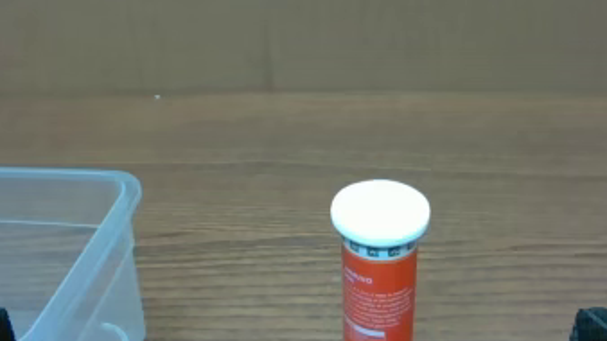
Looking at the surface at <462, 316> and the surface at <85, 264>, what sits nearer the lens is the surface at <85, 264>.
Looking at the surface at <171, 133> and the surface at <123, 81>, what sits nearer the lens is the surface at <171, 133>.
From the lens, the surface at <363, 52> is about 23.7 inches away.
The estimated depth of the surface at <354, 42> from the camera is 23.5 inches.
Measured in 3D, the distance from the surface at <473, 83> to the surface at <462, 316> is 12.9 inches.
